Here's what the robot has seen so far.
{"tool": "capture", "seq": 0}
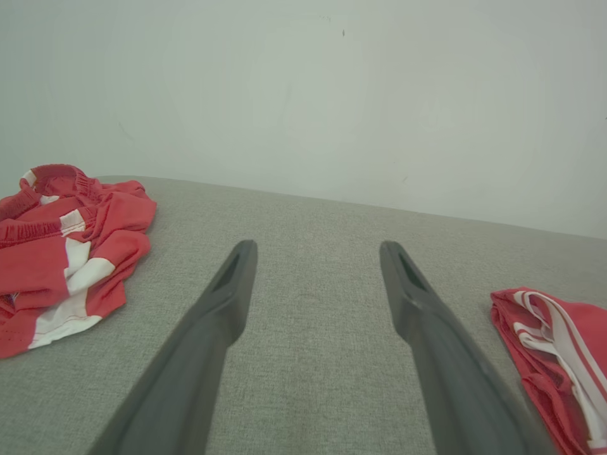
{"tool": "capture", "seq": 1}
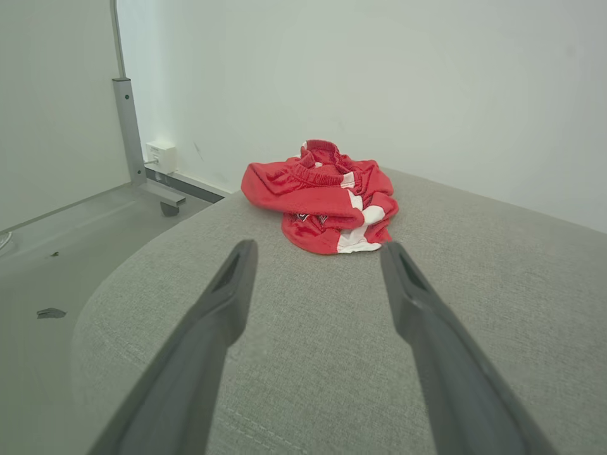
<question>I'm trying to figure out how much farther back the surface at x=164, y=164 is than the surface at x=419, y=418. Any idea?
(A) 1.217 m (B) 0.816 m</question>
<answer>B</answer>
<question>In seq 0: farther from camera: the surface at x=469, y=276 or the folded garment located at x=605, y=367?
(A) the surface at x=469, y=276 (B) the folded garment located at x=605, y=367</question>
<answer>A</answer>
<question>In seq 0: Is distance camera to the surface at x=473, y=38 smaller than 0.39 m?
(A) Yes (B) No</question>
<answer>B</answer>
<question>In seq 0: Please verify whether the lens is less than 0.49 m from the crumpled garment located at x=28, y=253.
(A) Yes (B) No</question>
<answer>A</answer>
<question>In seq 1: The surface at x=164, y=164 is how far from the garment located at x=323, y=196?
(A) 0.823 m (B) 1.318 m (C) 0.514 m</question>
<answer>A</answer>
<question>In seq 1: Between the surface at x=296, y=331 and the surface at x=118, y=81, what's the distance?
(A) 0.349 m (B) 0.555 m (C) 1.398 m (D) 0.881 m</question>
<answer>D</answer>
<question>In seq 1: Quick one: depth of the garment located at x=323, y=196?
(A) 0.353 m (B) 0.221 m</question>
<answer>A</answer>
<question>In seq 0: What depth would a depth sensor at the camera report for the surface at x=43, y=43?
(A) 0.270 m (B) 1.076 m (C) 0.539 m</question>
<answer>C</answer>
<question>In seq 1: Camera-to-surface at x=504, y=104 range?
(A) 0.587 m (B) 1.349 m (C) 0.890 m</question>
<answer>A</answer>
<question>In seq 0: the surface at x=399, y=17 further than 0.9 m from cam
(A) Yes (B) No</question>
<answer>B</answer>
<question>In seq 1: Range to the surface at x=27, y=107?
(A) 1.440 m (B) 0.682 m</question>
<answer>B</answer>
